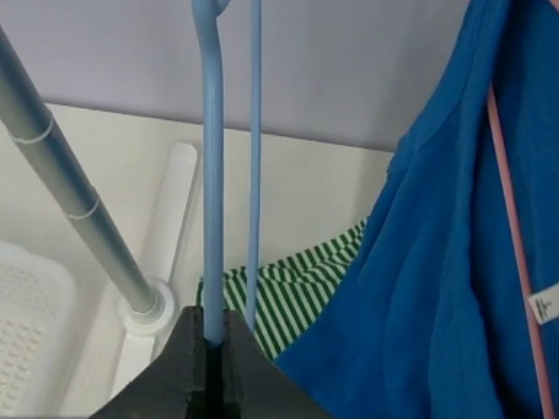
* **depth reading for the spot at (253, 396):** 8.5 centimetres
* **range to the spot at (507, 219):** 26.9 centimetres
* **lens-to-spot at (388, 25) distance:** 47.4 centimetres
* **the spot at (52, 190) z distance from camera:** 28.7 centimetres
